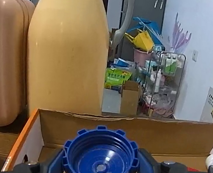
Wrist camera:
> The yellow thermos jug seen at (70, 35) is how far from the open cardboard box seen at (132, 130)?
17.1 cm
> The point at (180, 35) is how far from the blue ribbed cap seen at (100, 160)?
212.2 cm
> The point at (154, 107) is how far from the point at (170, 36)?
87.1 cm
